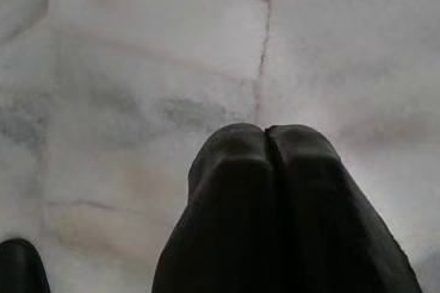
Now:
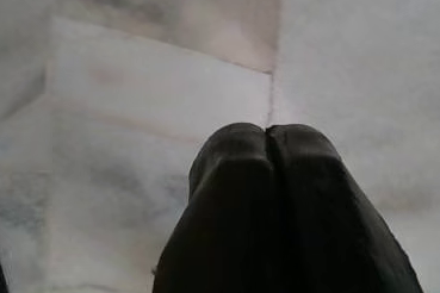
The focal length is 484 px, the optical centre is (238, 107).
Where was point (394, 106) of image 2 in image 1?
[391, 36]
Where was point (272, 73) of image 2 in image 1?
[269, 0]
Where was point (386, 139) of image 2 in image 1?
[383, 69]
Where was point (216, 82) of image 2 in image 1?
[214, 9]
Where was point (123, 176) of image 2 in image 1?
[121, 98]
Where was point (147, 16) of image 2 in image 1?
out of view
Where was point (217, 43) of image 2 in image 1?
out of view
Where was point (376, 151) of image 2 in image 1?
[372, 81]
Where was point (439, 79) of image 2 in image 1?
[439, 10]
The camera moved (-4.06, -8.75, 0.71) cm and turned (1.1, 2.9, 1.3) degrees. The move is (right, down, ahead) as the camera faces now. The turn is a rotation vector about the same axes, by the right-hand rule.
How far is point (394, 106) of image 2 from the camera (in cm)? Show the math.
Same point in image 1: (391, 36)
Lens distortion: small
With the camera's turn undone = (391, 36) rotated by (-1.1, -2.9, -1.3) degrees = (363, 43)
Parallax in y = 43 − 106 = -63 px
Pixels from centre = 43 − 107 = -64 px
Depth = (focal length × move down − pixels from centre × move ahead) ÷ parallax = (484 × (-8.75) − (-64) × 0.71) ÷ (-63) = (-4235 − (-45.44)) ÷ (-63) = -4189.56 ÷ (-63) = 66.5 cm
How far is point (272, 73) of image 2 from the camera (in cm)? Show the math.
Same point in image 1: (269, 0)
Lens distortion: small
With the camera's turn undone = (269, 0) rotated by (-1.1, -2.9, -1.3) degrees = (242, 9)
Parallax in y = 9 − 73 = -64 px
Pixels from centre = 9 − 107 = -98 px
Depth = (focal length × move down − pixels from centre × move ahead) ÷ parallax = (484 × (-8.75) − (-98) × 0.71) ÷ (-64) = (-4235 − (-69.58)) ÷ (-64) = -4165.42 ÷ (-64) = 65.1 cm
